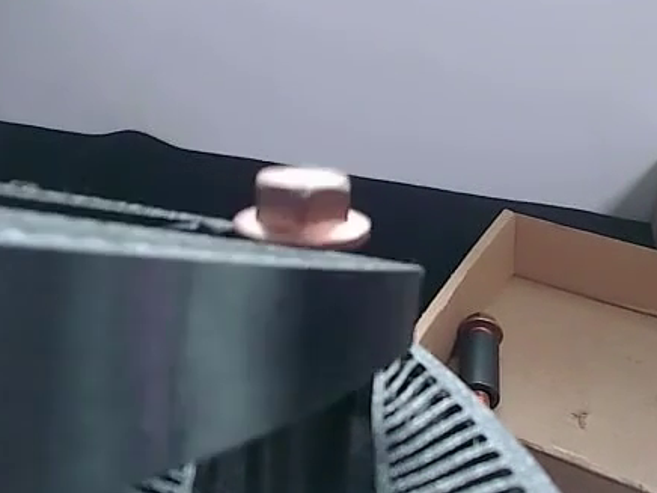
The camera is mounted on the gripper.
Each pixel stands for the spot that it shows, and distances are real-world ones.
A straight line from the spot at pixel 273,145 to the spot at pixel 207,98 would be 0.064 m long.
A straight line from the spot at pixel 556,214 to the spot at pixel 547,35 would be 0.122 m long.
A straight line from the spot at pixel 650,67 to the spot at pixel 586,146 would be 0.063 m long.
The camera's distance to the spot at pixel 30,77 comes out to 0.580 m.
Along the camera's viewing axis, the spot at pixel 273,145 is 0.537 m out.
